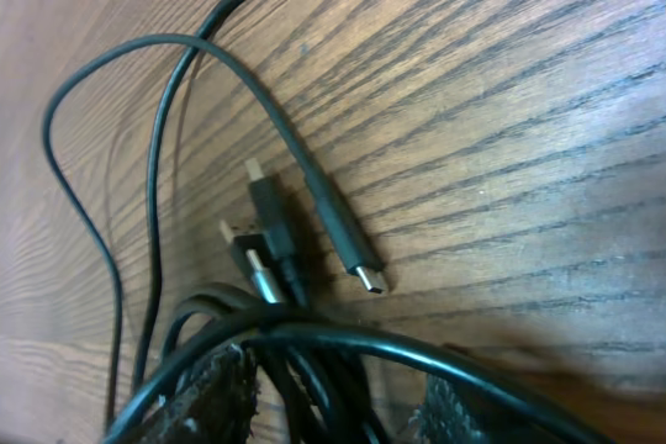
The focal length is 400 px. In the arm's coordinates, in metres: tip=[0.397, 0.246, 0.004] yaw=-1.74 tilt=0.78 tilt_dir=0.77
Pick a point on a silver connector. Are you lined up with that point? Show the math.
Silver connector: pixel (371, 278)
Going straight down, the gripper lands at: (386, 348)
Offset right in the image: about -0.002 m
Offset up in the image: about 0.020 m
Image right, in the arm's axes = (cos(yaw), sin(yaw)) = (cos(-1.74), sin(-1.74)) = (-0.168, -0.986)
Image up, in the arm's axes = (-sin(yaw), cos(yaw)) = (0.986, -0.168)
Move = offset right * image right + offset up * image up = -0.002 * (-0.168, -0.986) + 0.020 * (0.986, -0.168) = (0.020, -0.001) m
New position = tip + move = (0.397, 0.246) + (0.020, -0.001) = (0.417, 0.245) m
Length of the move = sqrt(0.020^2 + (-0.001)^2) = 0.02002 m
Lined up (within 0.02 m)? 0.02002 >= 0.02, so no
